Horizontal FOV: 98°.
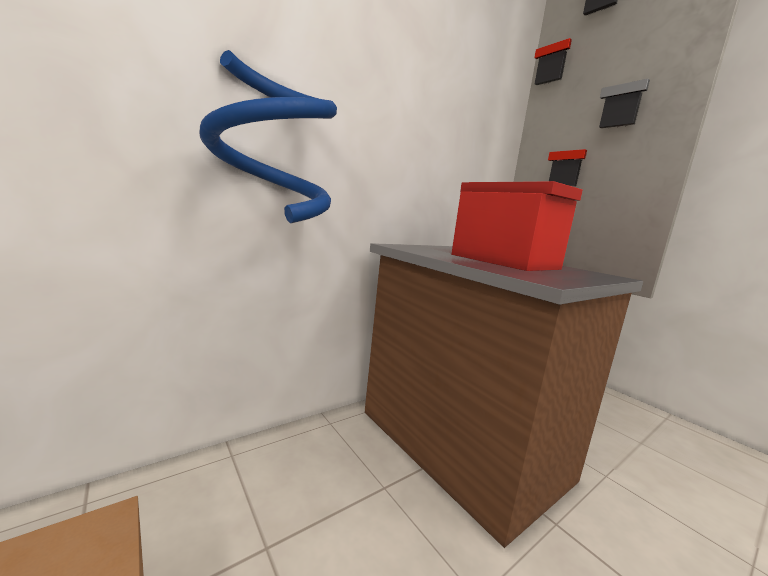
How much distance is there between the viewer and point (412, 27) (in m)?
1.493

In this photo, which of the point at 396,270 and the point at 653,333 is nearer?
the point at 396,270

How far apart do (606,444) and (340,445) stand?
53.34 inches

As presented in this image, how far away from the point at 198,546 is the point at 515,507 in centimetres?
98.8

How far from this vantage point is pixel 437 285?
127.9 cm

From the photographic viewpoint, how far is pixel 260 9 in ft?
3.736

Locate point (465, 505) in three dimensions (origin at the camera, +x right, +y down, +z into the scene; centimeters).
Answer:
(30.0, 80.0, 122.2)

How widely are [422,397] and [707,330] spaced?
1.803 m

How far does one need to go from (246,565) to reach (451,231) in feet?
5.608

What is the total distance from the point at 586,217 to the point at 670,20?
2.564 feet

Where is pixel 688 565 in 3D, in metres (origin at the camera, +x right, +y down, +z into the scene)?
(1.014, 0.924, 1.106)

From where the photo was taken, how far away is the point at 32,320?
0.988 meters

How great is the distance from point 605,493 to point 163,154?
6.890 feet

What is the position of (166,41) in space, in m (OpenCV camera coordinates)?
(-0.665, -0.754, 1.016)

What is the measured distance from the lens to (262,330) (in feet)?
4.651

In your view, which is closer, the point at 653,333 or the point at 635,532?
the point at 635,532

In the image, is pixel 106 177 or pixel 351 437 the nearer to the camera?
pixel 106 177

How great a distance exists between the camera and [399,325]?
147.8 cm

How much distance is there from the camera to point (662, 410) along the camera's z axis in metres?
2.104

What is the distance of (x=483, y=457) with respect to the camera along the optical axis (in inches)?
45.09

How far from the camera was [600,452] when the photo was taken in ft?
5.361

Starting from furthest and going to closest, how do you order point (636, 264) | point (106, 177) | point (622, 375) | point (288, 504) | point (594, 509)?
point (622, 375) → point (636, 264) → point (594, 509) → point (288, 504) → point (106, 177)

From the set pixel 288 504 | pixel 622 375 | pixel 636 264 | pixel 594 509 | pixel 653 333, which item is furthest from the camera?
pixel 622 375
